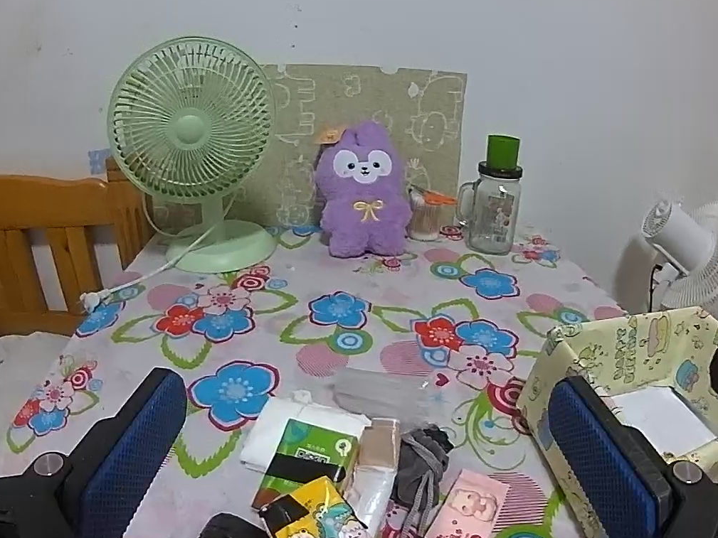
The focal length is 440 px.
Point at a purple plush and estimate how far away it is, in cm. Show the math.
Position in the image: (358, 175)
Endpoints: (324, 196), (403, 185)
Size in the image = √((403 - 324)² + (196 - 185)²) = 80 px
Actual size ≈ 12.6 cm
Distance from the camera = focal length × actual size / size in the image = 440 × 12.6 / 80 = 69.3 cm
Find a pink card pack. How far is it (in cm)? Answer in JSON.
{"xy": [465, 522], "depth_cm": 24.9}
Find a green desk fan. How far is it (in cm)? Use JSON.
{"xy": [191, 104], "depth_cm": 47.4}
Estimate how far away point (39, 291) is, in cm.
74.7
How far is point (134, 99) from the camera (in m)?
0.461
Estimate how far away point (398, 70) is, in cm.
70.6
